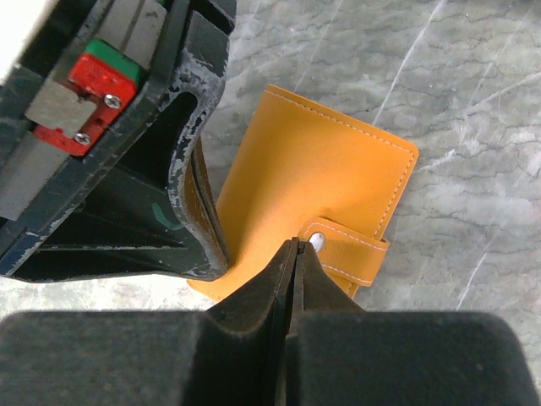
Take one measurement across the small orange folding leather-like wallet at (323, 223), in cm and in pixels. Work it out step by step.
True size ~ 7.9 cm
Edge pixels: (225, 184), (387, 250)
Size in the image = sqrt((387 - 225)**2 + (250 - 184)**2) = 175 px
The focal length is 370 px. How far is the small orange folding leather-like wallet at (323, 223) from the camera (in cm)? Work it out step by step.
Distance from the camera = focal length * true size / size in the image = 370 * 7.9 / 175 = 16.7 cm
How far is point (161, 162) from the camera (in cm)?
8.8
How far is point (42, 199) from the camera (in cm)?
7.1
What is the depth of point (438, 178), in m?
0.171
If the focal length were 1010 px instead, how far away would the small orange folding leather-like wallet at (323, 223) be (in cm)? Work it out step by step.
Distance from the camera = focal length * true size / size in the image = 1010 * 7.9 / 175 = 45.6 cm
